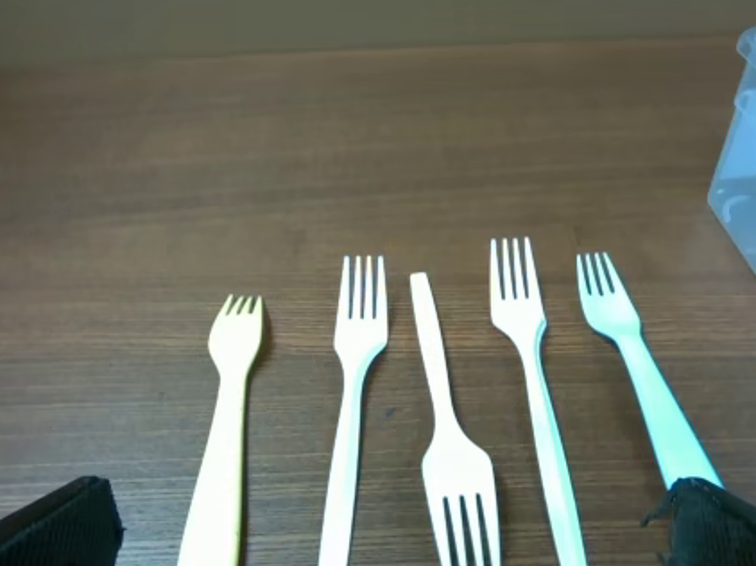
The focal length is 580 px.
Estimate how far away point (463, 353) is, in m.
0.29
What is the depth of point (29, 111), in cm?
50.6
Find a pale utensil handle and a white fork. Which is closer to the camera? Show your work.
Pale utensil handle: pixel (210, 541), depth: about 22.2 cm
White fork: pixel (516, 301), depth: about 30.5 cm
Comparison: 22.2 < 30.5
Answer: pale utensil handle
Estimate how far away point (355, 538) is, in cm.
22.5
